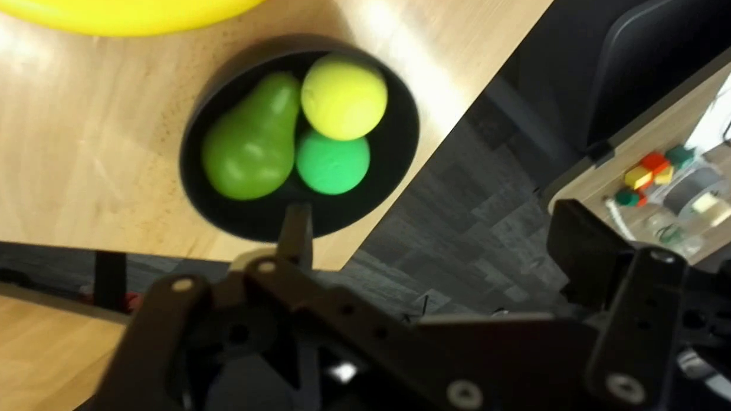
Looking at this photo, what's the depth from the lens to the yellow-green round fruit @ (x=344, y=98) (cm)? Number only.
28.4

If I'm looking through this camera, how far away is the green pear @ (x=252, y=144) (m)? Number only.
0.300

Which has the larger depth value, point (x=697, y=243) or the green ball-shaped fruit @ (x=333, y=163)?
point (x=697, y=243)

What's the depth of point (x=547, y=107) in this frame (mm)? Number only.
1434

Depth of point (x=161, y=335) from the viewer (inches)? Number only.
3.4

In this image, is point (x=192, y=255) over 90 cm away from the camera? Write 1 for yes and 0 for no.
0

